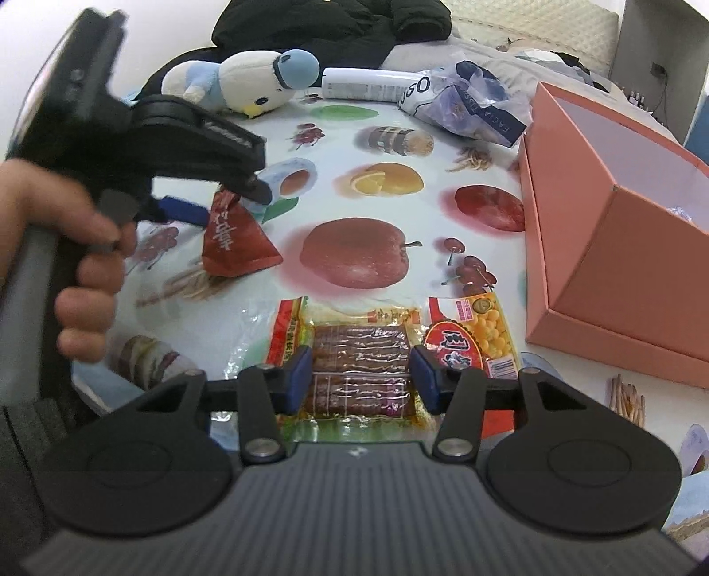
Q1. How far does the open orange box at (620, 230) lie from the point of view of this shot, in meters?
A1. Close to 0.121 meters.

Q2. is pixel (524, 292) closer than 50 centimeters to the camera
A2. Yes.

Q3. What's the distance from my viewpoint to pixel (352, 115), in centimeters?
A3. Close to 46.4 centimeters.

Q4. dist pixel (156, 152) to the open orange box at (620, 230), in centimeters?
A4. Looks like 24.8 centimeters.

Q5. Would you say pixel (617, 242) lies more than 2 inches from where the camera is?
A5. Yes.

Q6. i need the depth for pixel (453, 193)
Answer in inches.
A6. It's roughly 12.7 inches from the lens.

